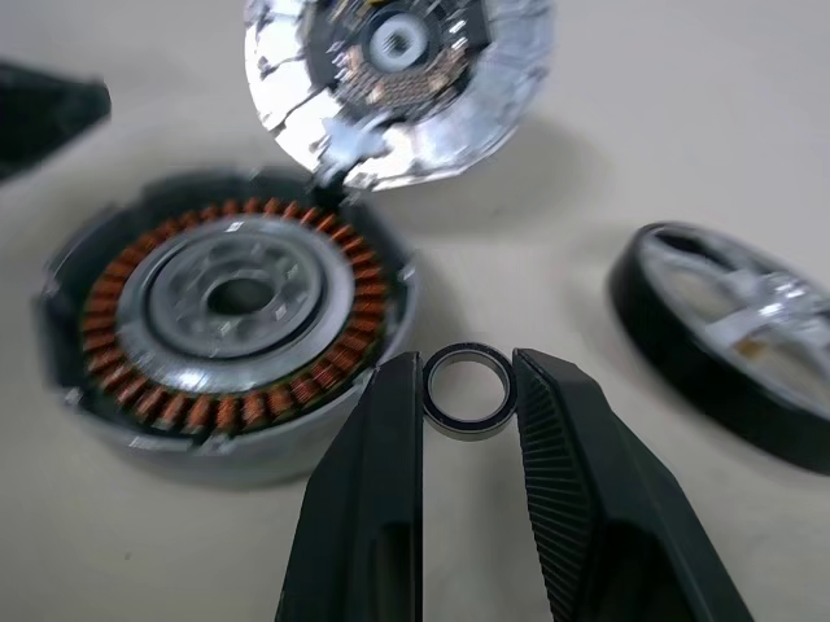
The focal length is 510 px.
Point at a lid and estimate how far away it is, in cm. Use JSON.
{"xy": [381, 93], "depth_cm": 15.4}
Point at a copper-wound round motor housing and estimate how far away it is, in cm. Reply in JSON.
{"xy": [243, 426], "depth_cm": 11.4}
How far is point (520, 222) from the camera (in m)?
0.188
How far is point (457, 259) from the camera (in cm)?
17.6
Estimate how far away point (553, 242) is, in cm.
18.3
